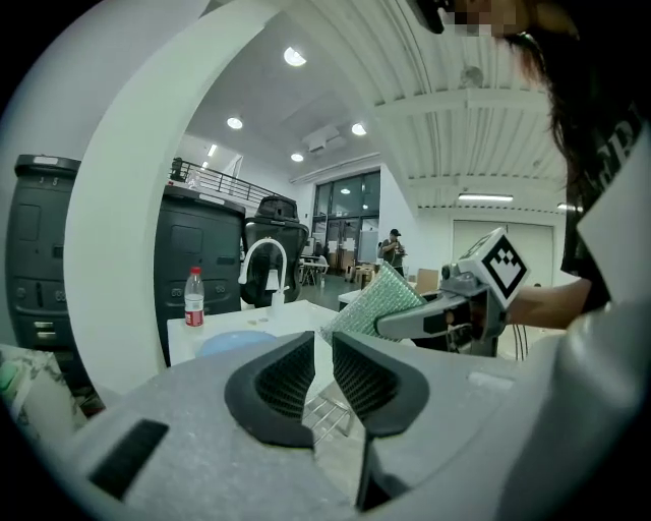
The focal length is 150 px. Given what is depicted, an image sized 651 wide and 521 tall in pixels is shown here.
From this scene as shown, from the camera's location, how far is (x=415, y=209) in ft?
14.092

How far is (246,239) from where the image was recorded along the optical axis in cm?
105.3

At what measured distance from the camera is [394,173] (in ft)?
8.194

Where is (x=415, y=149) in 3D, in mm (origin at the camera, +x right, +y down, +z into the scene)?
(1480, -1792, 2000)

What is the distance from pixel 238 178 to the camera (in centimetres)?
532.2

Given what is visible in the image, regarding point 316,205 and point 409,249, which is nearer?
point 409,249

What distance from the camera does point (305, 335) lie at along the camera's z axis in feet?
0.329

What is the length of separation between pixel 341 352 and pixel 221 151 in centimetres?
723.1

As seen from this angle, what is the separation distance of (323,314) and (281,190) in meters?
7.644

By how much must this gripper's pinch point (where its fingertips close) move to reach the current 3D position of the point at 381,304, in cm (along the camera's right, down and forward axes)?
(6.0, 0.4, 6.6)

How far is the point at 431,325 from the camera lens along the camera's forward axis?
133 mm

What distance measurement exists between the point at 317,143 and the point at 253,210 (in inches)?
144.56

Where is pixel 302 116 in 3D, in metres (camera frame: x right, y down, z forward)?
(-0.713, -4.419, 3.764)

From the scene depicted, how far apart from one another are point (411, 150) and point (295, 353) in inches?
120.90

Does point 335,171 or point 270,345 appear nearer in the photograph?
point 270,345

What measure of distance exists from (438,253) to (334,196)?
16.718 feet

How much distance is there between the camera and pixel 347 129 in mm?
4208

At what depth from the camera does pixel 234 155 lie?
4.943 m

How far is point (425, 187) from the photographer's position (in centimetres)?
296.4

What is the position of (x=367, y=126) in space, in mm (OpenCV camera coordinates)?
(514, -1599, 1499)

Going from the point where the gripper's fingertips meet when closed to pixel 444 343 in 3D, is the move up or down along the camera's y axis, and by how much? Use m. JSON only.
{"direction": "down", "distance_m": 0.060}

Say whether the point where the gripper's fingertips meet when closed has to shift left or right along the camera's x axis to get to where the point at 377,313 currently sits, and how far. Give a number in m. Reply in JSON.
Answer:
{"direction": "right", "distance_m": 0.055}

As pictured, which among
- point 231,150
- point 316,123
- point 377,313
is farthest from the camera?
point 231,150

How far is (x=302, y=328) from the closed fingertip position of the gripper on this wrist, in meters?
0.585

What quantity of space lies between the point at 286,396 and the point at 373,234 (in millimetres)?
6142

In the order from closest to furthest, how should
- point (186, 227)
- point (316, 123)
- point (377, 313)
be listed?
1. point (377, 313)
2. point (186, 227)
3. point (316, 123)

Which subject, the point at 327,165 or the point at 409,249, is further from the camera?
the point at 327,165
